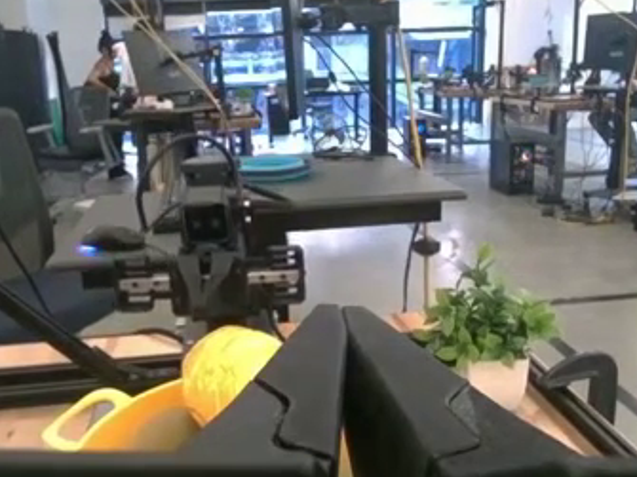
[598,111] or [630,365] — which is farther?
[598,111]

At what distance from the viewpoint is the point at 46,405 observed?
73.5 cm

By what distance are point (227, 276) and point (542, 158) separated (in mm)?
4828

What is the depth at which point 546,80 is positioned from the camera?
5110 millimetres

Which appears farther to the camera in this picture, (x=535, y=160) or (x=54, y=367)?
(x=535, y=160)

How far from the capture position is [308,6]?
1.38m

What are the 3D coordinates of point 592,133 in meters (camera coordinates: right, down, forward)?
(2.131, -0.819, 4.873)

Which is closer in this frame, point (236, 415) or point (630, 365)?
point (236, 415)

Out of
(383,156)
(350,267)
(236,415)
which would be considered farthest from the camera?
(350,267)

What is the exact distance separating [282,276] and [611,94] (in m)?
4.16

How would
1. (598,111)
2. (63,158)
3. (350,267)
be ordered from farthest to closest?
(63,158), (598,111), (350,267)

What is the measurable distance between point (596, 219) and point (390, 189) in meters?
3.63

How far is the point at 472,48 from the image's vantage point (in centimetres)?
551.5

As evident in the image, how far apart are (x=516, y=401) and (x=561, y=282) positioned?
9.337 ft

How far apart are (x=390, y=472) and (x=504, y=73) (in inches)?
219.11

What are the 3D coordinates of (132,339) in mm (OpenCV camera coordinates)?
(-275, 148, 901)

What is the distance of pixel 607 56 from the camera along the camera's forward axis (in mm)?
3972

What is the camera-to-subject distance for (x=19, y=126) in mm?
2100

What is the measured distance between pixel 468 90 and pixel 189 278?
5.19 m

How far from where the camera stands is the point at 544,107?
15.477 ft

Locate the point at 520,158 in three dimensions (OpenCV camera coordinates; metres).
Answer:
(1.630, -0.651, 5.063)

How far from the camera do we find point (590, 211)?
14.404ft

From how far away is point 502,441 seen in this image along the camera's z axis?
62mm
